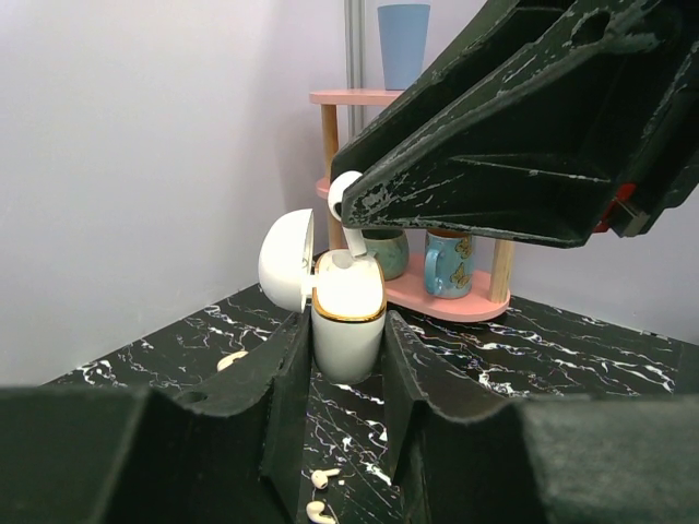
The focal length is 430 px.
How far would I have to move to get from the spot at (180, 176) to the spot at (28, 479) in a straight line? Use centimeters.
73.3 cm.
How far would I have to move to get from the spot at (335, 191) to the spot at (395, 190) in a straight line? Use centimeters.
2.1 cm.
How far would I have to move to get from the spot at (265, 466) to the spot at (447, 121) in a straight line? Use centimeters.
9.9 cm.
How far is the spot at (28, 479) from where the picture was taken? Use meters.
0.030 m.
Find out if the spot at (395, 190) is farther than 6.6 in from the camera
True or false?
False.
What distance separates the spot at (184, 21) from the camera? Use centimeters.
63.4 cm.
